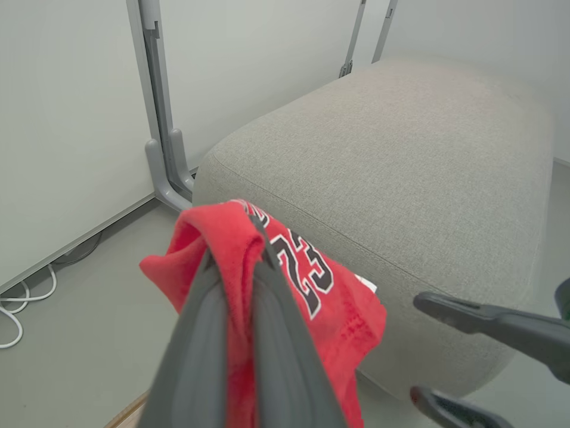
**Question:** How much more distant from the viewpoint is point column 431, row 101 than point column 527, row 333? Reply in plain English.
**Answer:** With point column 527, row 333 set to zero depth, point column 431, row 101 sits at 563 millimetres.

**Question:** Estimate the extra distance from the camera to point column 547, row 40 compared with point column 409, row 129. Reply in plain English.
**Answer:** Point column 547, row 40 sits deeper in the scene than point column 409, row 129, by 445 millimetres.

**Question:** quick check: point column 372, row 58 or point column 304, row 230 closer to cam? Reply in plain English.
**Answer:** Between point column 372, row 58 and point column 304, row 230, the lens is nearest to point column 304, row 230.

